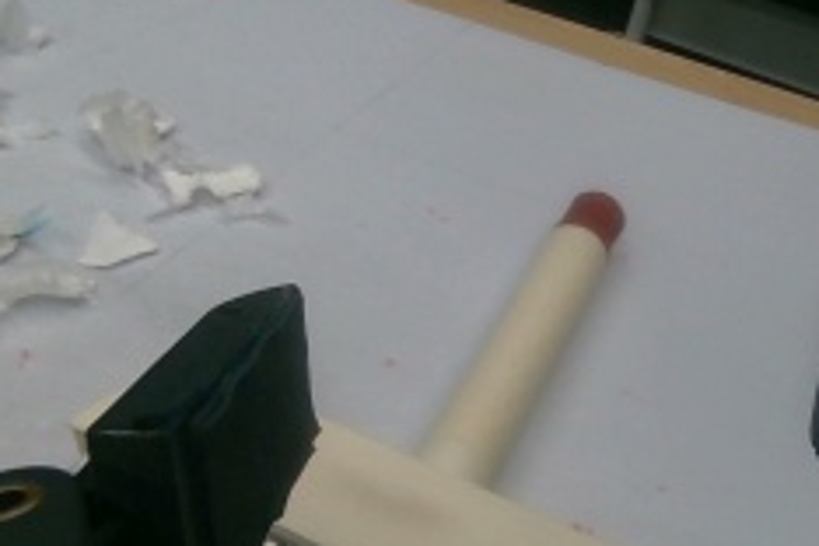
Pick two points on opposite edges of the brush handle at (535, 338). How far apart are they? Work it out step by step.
Physical span: about 2.1 cm
Edge pixels: (501, 320), (559, 352)
Span in the image = sqrt((559 - 501)^2 + (352 - 320)^2) = 66 px
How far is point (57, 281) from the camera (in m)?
0.232
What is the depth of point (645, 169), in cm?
34.2
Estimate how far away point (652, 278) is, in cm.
28.4
